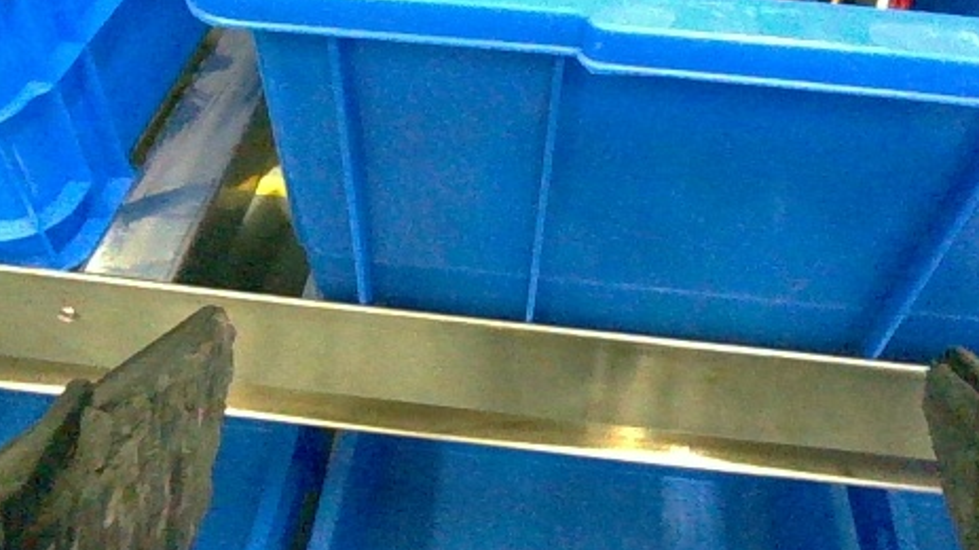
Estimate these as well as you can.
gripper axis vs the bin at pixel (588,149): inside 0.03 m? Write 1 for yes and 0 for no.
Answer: 0
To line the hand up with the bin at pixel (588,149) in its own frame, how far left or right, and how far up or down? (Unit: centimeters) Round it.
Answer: right by 2 cm, down by 6 cm
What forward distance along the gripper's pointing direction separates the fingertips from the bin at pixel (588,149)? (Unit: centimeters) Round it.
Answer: 16 cm
